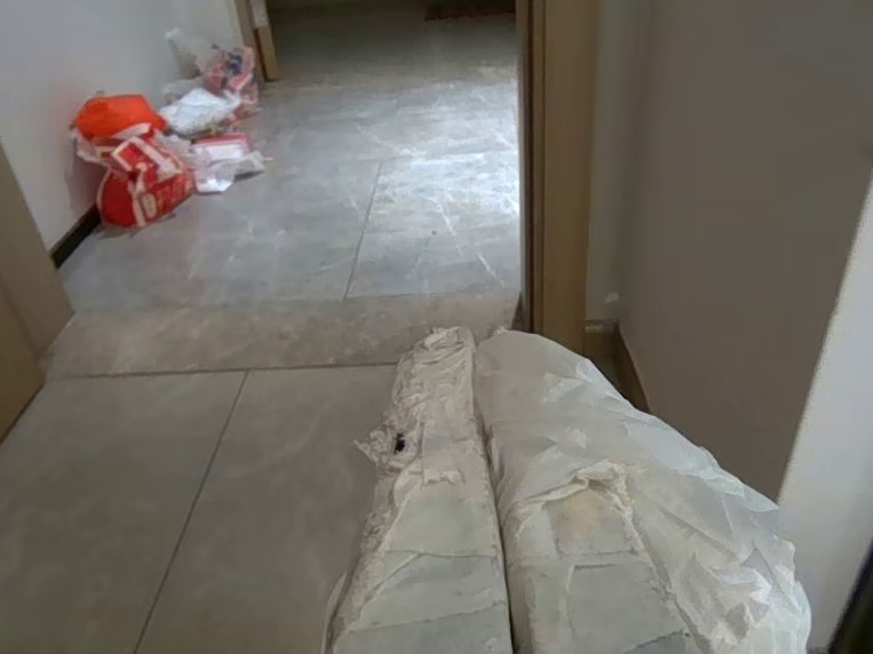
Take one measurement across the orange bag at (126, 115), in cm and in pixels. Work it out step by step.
Real size ≈ 20.2 cm
Edges: (74, 120), (157, 113)
Apparent size = √((157 − 74)² + (120 − 113)²) = 83 px
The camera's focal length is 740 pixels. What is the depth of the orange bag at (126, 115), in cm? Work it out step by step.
Depth = focal length × real size / apparent size = 740 × 20.2 / 83 = 180.1 cm
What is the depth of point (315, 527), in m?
1.061
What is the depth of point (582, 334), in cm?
128.5
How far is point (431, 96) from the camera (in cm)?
265.6
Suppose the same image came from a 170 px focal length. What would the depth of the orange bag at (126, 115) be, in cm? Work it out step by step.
Depth = focal length × real size / apparent size = 170 × 20.2 / 83 = 41.4 cm
